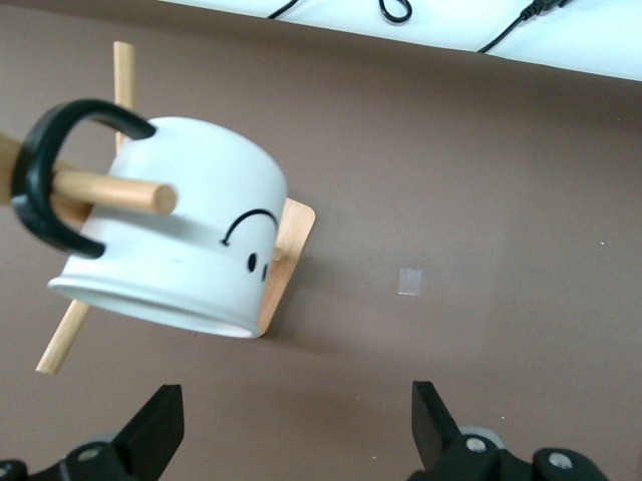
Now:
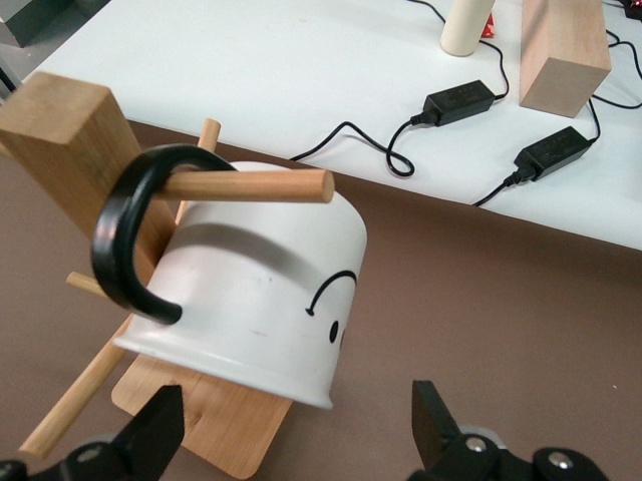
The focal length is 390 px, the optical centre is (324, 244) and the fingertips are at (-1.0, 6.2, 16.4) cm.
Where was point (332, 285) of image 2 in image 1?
[245, 221]
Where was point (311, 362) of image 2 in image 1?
[231, 289]
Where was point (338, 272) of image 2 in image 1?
[249, 210]
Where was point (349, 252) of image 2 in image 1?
[259, 192]
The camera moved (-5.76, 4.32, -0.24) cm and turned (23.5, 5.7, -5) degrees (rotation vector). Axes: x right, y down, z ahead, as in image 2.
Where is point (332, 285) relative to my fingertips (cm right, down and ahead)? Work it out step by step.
Same point in image 1: (245, 221)
Lens distortion: small
Without the rotation = (245, 221) rotated by (-23.5, -5.7, 5) degrees = (192, 379)
Parallax in x = 192 - 332 = -140 px
Pixels from centre = 192 - 324 = -132 px
Depth = (focal length × move right - pixels from centre × move ahead) / parallax = (390 × (-5.76) - (-132) × (-0.24)) / (-140) = (-2246.4 - 31.68) / (-140) = -2278.08 / (-140) = 16.3 cm
Right of the camera = (x - centre x) × depth / focal length = (332 - 324) × 16.3 / 390 = 0.3 cm
Down from the camera = (y - centre y) × depth / focal length = (285 - 244) × 16.3 / 390 = 1.7 cm
Offset = (right, down, depth) - fingertips = (0.3, 1.7, 16.3) - (-1.0, 6.2, 16.4) = (1.3, -4.5, -0.1) cm
Between the fingers? no
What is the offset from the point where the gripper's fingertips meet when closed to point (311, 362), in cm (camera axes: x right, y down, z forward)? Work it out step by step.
Same point in image 1: (231, 289)
Lens distortion: small
Without the rotation = (231, 289) rotated by (-23.5, -5.7, 5) degrees = (159, 462)
Parallax in x = 159 - 311 = -152 px
Pixels from centre = 159 - 324 = -165 px
Depth = (focal length × move right - pixels from centre × move ahead) / parallax = (390 × (-5.76) - (-165) × (-0.24)) / (-152) = (-2246.4 - 39.6) / (-152) = -2286 / (-152) = 15.0 cm
Right of the camera = (x - centre x) × depth / focal length = (311 - 324) × 15.0 / 390 = -0.5 cm
Down from the camera = (y - centre y) × depth / focal length = (362 - 244) × 15.0 / 390 = 4.5 cm
Offset = (right, down, depth) - fingertips = (-0.5, 4.5, 15.0) - (-1.0, 6.2, 16.4) = (0.5, -1.7, -1.4) cm
Between the fingers? maybe
